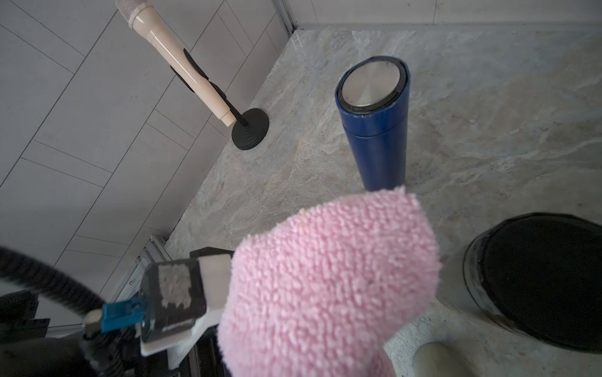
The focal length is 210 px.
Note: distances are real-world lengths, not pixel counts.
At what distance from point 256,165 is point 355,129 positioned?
0.38 meters

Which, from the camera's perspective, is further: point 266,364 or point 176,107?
point 176,107

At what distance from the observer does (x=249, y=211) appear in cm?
51.3

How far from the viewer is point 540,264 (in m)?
0.11

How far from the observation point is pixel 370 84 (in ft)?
0.63

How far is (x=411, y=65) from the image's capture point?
17.46 inches

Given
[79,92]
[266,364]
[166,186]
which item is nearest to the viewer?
[266,364]

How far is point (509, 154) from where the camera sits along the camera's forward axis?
31.9 centimetres

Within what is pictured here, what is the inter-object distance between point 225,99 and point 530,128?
0.55m

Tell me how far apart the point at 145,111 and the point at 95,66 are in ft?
0.36

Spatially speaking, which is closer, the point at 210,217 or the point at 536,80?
the point at 536,80

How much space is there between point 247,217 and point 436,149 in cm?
40.5

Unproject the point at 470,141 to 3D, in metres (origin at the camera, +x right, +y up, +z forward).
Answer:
(0.295, 0.090, 0.348)

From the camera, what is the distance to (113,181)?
53.0 centimetres

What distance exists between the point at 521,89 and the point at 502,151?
0.11 metres

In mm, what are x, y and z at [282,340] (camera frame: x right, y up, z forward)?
(-2, -28, 45)

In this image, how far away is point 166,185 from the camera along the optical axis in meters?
0.62

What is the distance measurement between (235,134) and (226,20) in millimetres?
279

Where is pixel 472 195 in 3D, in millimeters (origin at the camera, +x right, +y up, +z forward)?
(278, 6, 322)

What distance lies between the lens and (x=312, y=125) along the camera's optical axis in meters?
0.51

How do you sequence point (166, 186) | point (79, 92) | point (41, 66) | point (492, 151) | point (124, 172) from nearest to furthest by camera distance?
point (492, 151) → point (41, 66) → point (79, 92) → point (124, 172) → point (166, 186)

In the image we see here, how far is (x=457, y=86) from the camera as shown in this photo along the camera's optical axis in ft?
1.27

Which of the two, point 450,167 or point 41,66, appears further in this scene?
point 41,66
